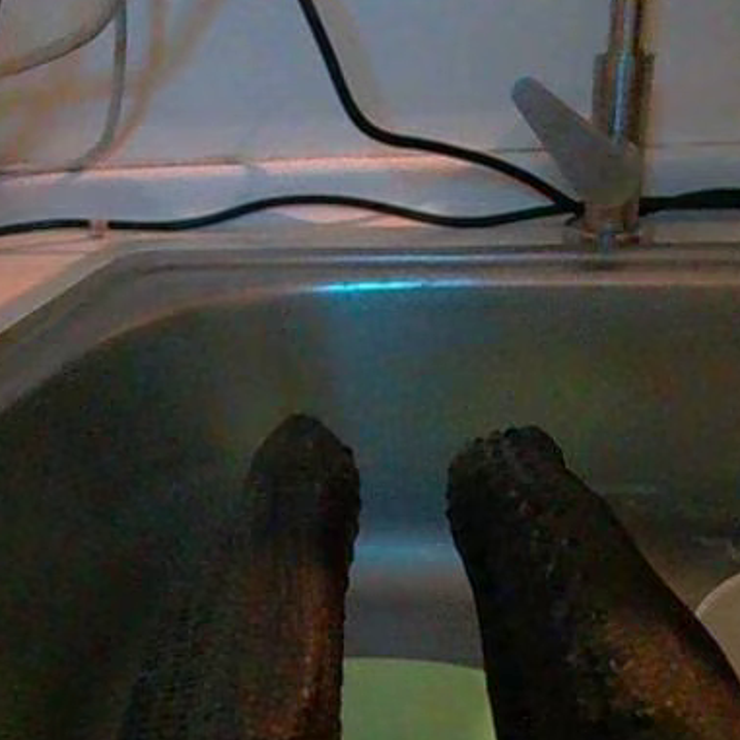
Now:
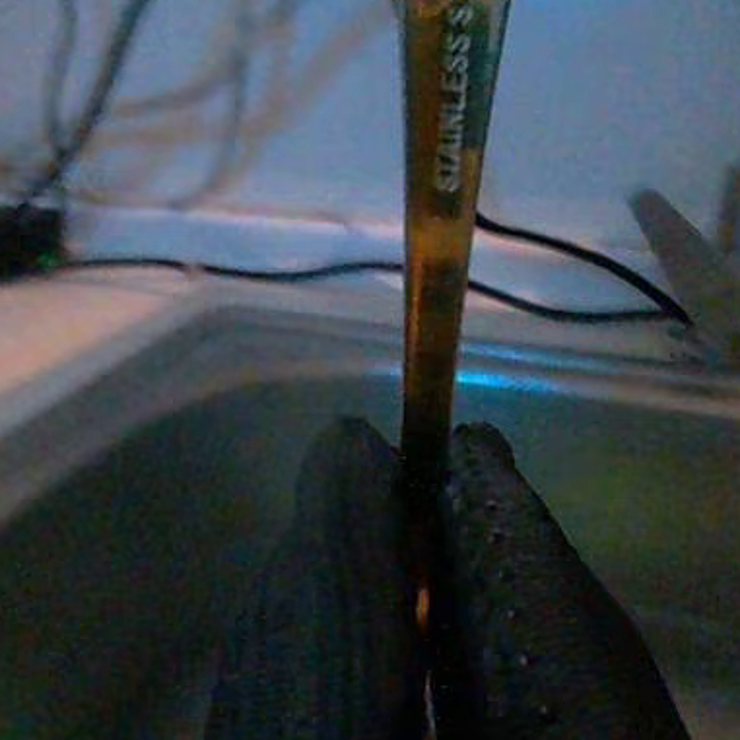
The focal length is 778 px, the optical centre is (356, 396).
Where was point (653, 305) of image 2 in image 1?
[547, 201]
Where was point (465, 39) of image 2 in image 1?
moved
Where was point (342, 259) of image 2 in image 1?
[248, 198]
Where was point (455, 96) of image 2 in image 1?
moved
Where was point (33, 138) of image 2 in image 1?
out of view
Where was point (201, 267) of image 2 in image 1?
[106, 223]
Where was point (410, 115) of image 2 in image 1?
moved
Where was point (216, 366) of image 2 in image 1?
[134, 303]
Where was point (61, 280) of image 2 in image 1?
out of view
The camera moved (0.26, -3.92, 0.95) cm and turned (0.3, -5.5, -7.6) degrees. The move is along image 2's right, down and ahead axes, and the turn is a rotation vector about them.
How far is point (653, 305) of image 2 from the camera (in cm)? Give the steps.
In image 1: (547, 201)
Lens distortion: small
Corrected for the turn = (547, 201) rotated by (-0.3, 5.5, 7.6) degrees = (653, 232)
Shift in y = 232 - 305 = -73 px
Pixels from centre = 232 - 396 = -164 px
Depth = (focal length * move down - pixels from centre * move ahead) / shift = (778 * (-3.92) - (-164) * 0.95) / (-73) = (-3049.76 - (-155.8)) / (-73) = -2893.96 / (-73) = 39.6 cm
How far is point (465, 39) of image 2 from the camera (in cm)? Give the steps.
In image 1: it moved, so can't triangulate
Depth by eye ~ 6.7 cm
